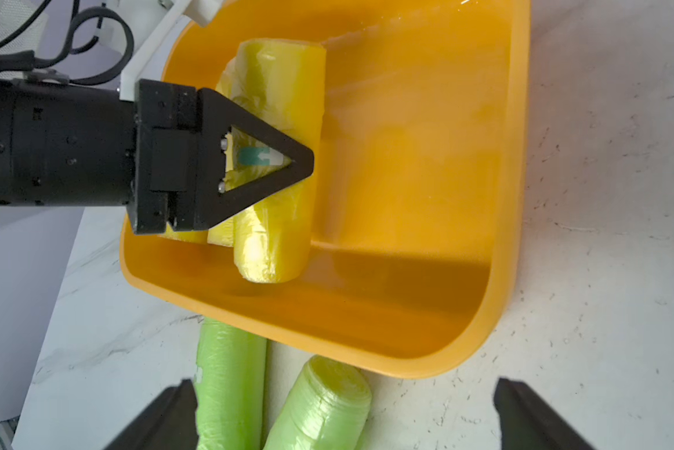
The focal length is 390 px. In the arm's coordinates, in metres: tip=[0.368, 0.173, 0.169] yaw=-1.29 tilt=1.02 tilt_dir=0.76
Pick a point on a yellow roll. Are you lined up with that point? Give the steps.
Yellow roll: pixel (279, 68)
Where the gripper would land, going straight down: (517, 382)
Error right in the image ~ -0.097 m
Error up in the image ~ 0.174 m
Image right, in the arm's axes = (cos(yaw), sin(yaw)) = (cos(-1.29), sin(-1.29)) = (0.277, -0.961)
Image up, in the arm's axes = (-sin(yaw), cos(yaw)) = (0.961, 0.277)
Move = error right * image right + error up * image up = -0.097 * (0.277, -0.961) + 0.174 * (0.961, 0.277) = (0.140, 0.141) m
New position = tip + move = (0.368, 0.173) + (0.140, 0.141) = (0.508, 0.314) m
Length of the move = sqrt(0.140**2 + 0.141**2) = 0.199 m
Lined up (within 0.02 m)? 0.199 >= 0.02, so no
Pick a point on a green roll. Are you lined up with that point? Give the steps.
Green roll: pixel (314, 443)
Where the gripper would land, going straight down: (517, 382)
Error right in the image ~ -0.103 m
Error up in the image ~ -0.031 m
Image right, in the arm's axes = (cos(yaw), sin(yaw)) = (cos(-1.29), sin(-1.29)) = (0.277, -0.961)
Image up, in the arm's axes = (-sin(yaw), cos(yaw)) = (0.961, 0.277)
Move = error right * image right + error up * image up = -0.103 * (0.277, -0.961) + (-0.031) * (0.961, 0.277) = (-0.058, 0.090) m
New position = tip + move = (0.368, 0.173) + (-0.058, 0.090) = (0.310, 0.263) m
Length of the move = sqrt((-0.058)**2 + 0.090**2) = 0.107 m
Lined up (within 0.02 m)? 0.107 >= 0.02, so no
